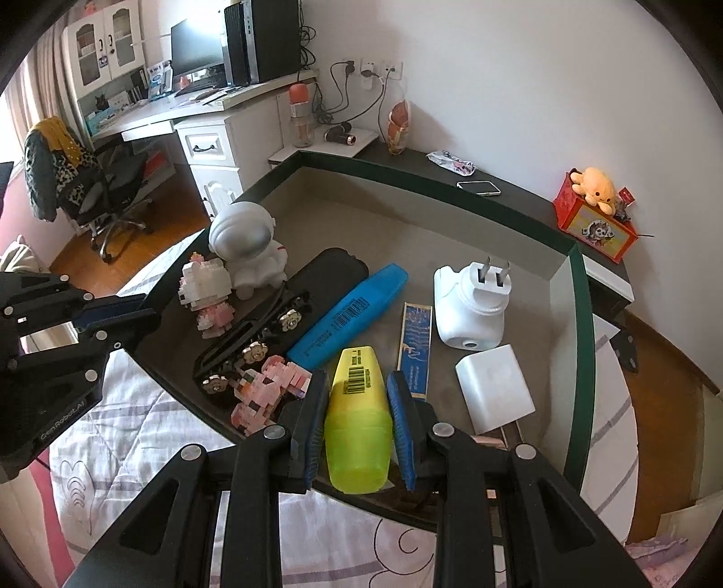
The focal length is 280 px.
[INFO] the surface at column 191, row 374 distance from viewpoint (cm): 17.0
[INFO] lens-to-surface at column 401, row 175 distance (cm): 22.2
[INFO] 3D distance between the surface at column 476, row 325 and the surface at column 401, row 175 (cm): 14.5
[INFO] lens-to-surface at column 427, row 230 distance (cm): 25.2
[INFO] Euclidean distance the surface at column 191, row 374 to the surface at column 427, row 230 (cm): 23.5
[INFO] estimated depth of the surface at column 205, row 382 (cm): 13.3
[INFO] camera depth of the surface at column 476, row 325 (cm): 16.3
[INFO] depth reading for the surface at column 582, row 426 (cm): 10.8
